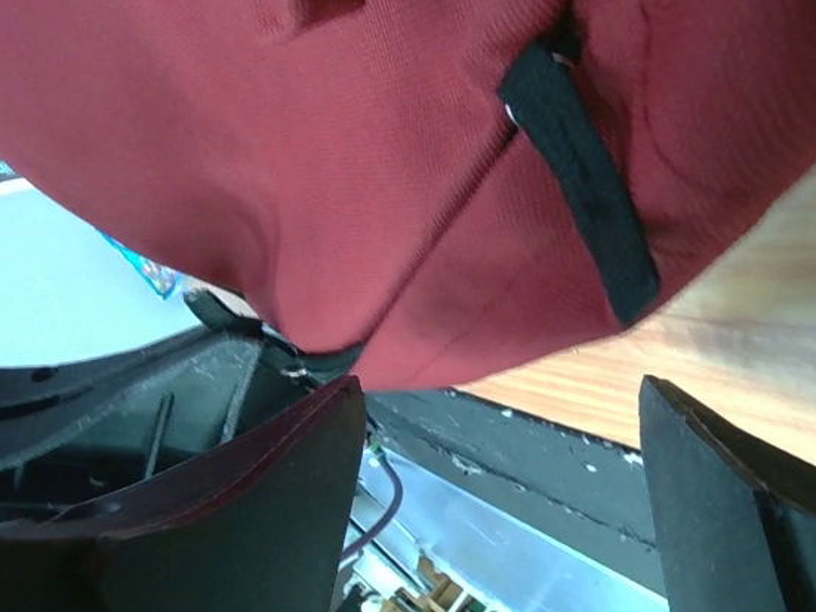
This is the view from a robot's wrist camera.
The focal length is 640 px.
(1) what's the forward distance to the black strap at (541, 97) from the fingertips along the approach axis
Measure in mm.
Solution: 6 mm
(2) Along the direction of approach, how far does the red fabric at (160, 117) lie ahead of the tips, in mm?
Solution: 90 mm
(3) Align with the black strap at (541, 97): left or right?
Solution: right
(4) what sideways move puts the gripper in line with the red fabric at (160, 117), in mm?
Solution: left 100 mm
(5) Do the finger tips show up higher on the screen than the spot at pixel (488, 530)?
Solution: yes
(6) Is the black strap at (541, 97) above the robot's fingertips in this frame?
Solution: yes
